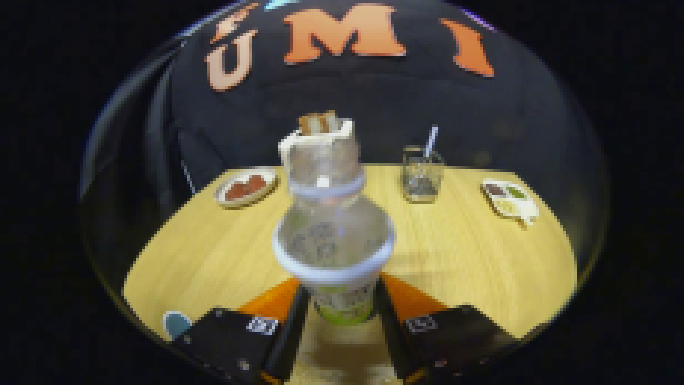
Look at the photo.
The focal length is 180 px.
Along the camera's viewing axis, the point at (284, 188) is 18 inches out.
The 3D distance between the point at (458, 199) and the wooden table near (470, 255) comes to 7 inches.
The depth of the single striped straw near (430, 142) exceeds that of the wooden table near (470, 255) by 5 inches.
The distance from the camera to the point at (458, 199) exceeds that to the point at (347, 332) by 8 inches.
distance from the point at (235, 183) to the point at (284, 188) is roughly 6 inches
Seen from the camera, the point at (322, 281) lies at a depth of 3 inches.
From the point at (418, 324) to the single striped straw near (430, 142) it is 15 inches.
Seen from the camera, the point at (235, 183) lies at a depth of 18 inches.
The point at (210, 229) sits 12 inches from the camera.
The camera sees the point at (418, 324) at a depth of 2 inches.
